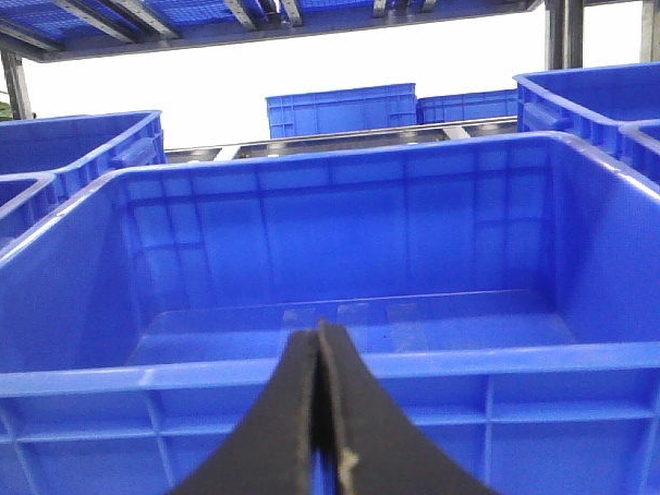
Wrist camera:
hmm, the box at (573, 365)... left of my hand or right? Right
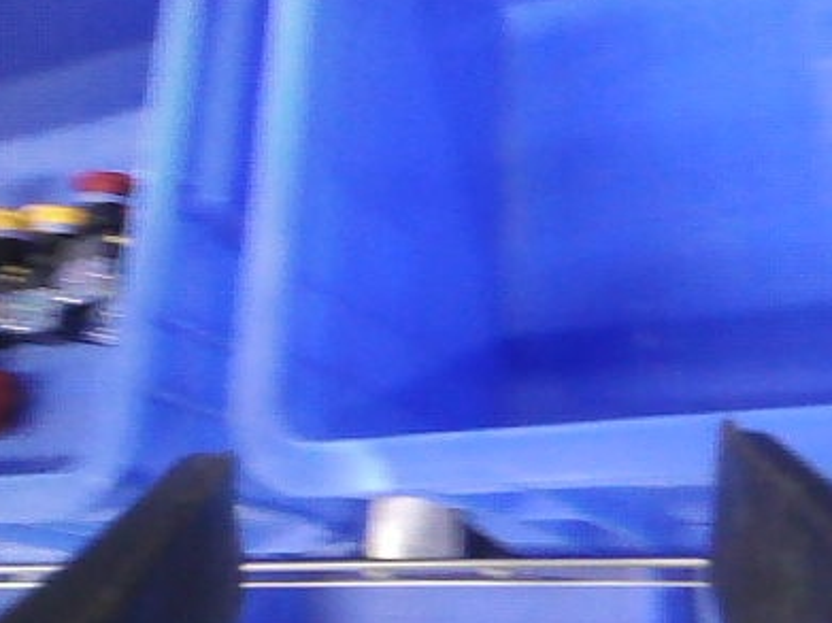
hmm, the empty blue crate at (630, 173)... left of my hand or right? Right
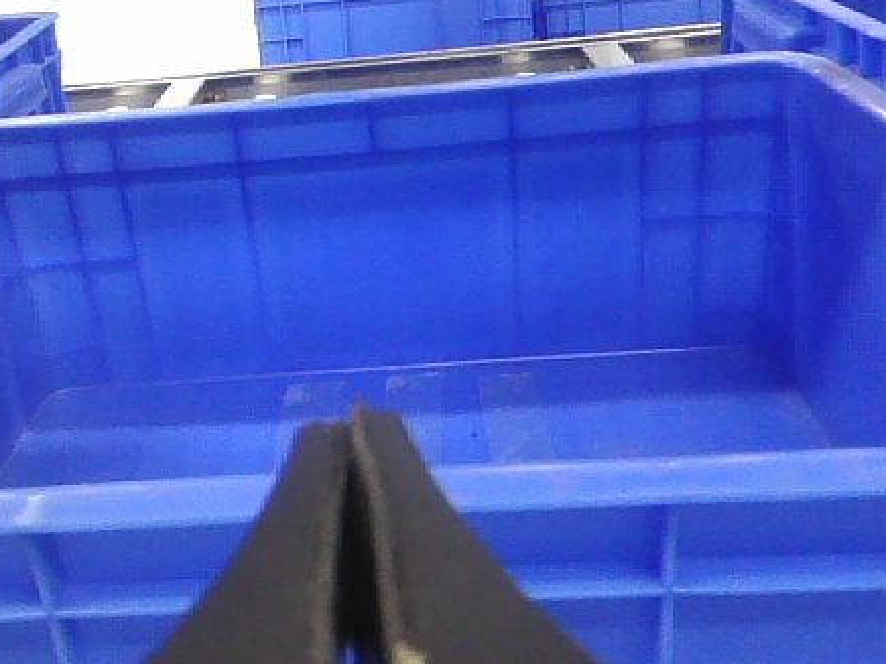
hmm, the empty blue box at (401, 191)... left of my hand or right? Right
